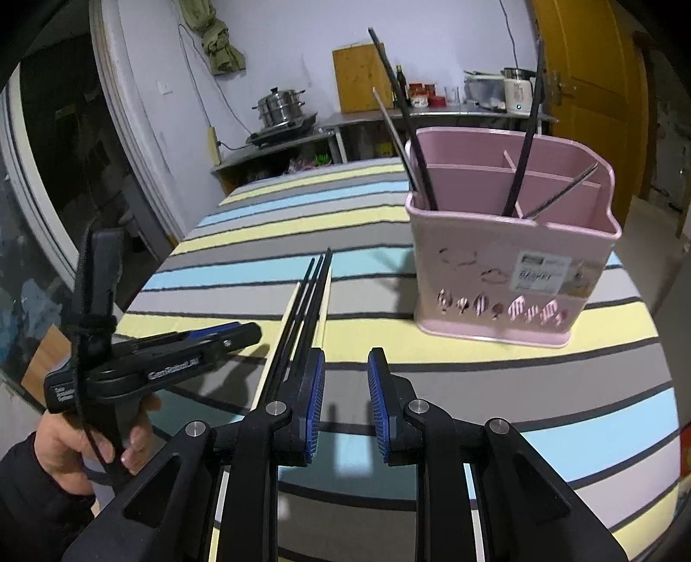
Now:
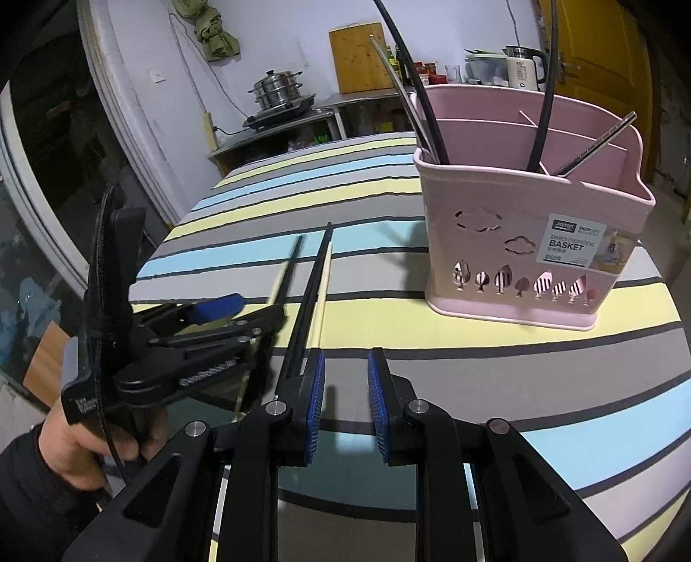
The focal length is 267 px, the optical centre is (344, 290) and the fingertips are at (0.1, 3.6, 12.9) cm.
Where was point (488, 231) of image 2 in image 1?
[466, 265]
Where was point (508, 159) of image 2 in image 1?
[489, 201]
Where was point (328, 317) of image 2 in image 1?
[328, 334]
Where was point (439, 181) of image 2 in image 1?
[425, 225]
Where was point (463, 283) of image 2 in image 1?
[446, 307]
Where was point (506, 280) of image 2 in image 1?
[484, 305]
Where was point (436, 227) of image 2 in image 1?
[423, 261]
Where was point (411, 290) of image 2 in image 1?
[402, 312]
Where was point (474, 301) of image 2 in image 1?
[457, 322]
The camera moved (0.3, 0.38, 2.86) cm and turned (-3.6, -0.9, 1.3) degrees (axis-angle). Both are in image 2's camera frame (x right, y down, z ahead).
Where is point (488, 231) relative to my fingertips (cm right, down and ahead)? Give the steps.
Match in image 1: (466, 265)
Lens distortion: too large to triangulate
Depth: about 12.2 cm
Right of the camera: about 7.5 cm
Down from the camera: about -3.1 cm
From the fingertips = (right, down, depth) - fingertips = (7.5, -3.1, 12.2) - (0.1, 3.6, 12.9) = (7.4, -6.7, -0.7) cm
Between the fingers? no
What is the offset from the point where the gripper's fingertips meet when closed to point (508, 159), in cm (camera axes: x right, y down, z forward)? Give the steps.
Match in image 1: (489, 201)
Lens distortion: too large to triangulate
Depth: about 12.0 cm
Right of the camera: about 9.7 cm
Down from the camera: about -7.7 cm
From the fingertips = (right, down, depth) - fingertips = (9.7, -7.7, 12.0) - (0.1, 3.6, 12.9) = (9.6, -11.3, -0.9) cm
Between the fingers? no
